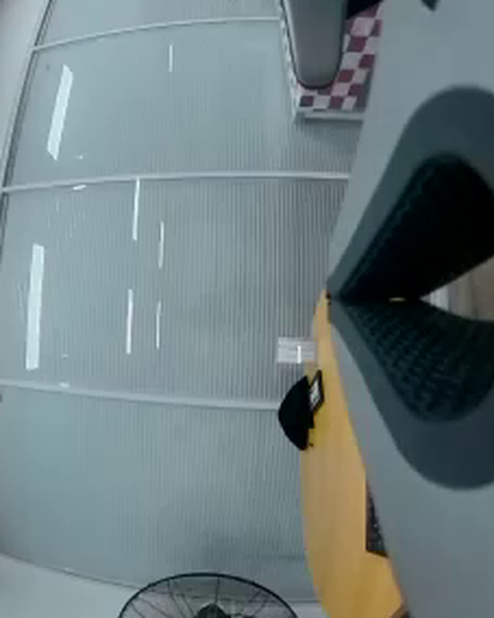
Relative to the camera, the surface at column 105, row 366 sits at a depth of 1.45 m.
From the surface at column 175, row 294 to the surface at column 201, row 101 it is 1.08 m.
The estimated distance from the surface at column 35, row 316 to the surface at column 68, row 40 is 1.90 m.
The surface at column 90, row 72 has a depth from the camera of 1.60 m.
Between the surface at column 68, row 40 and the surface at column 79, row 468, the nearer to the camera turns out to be the surface at column 79, row 468.
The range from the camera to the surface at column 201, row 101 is 1.60 m.
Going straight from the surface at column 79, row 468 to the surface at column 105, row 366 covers 0.55 m.
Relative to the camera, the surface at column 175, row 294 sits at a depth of 1.50 m.
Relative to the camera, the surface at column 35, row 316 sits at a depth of 1.46 m.
